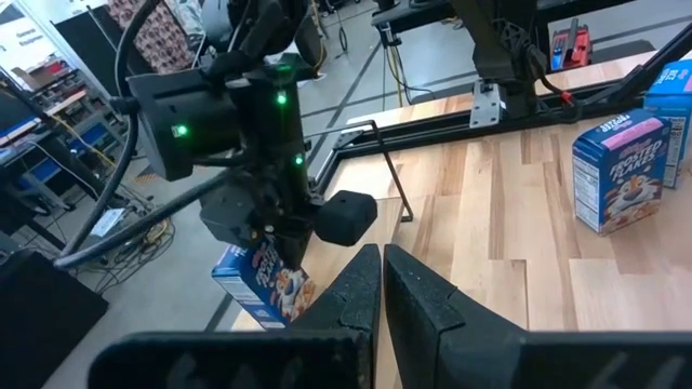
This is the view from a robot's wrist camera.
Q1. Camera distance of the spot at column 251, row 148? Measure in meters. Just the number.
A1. 0.30

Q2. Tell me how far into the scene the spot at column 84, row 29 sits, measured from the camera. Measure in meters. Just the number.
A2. 4.40

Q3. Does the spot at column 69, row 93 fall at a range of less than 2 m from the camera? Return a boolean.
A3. False

